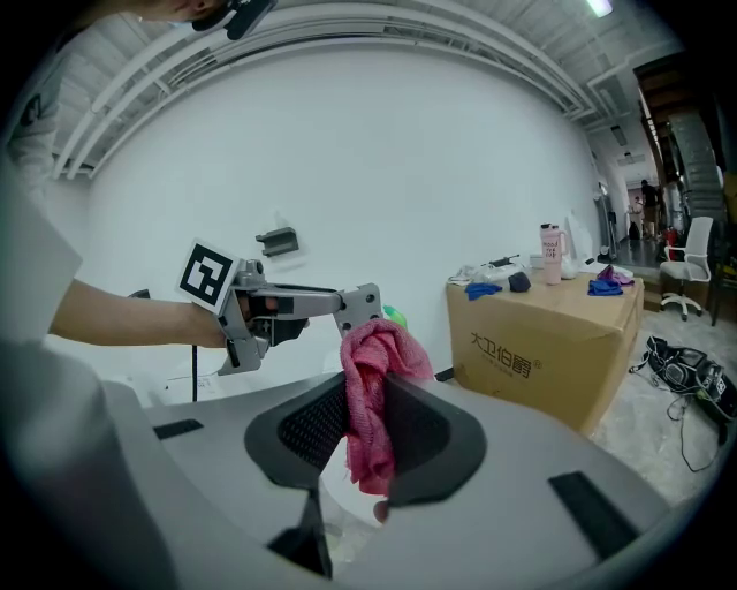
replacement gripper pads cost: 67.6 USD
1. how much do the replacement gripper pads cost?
The replacement gripper pads cost 67.6 USD.
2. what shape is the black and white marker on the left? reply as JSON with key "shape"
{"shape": "square"}
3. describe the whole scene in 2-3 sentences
Dark gripper jaws in the foreground hold a pink cloth, while a person's arm on the left holds another gripper device with a black and white marker on it. On the right, a big cardboard box has a pink tumbler, some blue cloths and other items on top. Behind that are a white office chair, equipment with cables on the floor, and a corridor with people in the distance.
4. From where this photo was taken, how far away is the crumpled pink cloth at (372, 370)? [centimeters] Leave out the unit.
10.1
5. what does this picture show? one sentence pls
A fisheye view of a dark gripper holding a crumpled pink cloth in a white-walled room, with a second gripper device held by a person on the left and a cardboard box on the right.
